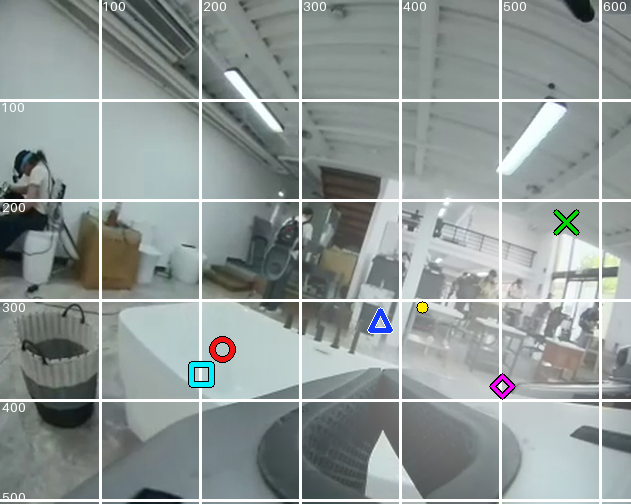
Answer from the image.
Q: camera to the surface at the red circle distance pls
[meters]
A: The camera sees the surface at the red circle at a depth of 1.23 metres.
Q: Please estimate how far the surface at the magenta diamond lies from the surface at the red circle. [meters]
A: Measured point to point, the surface at the magenta diamond and the surface at the red circle are 3.22 metres apart.
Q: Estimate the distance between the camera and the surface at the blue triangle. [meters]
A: The surface at the blue triangle is at a depth of 2.67 metres.
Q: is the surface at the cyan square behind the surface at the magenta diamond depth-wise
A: Nope
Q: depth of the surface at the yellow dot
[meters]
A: The camera is separated from the surface at the yellow dot by 2.74 metres.
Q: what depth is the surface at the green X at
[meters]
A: The distance between the lens and the surface at the green X is 1.96 metres.
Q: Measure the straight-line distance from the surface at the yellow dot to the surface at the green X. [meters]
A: The vector from the surface at the yellow dot to the surface at the green X has a length of 2.94 metres.
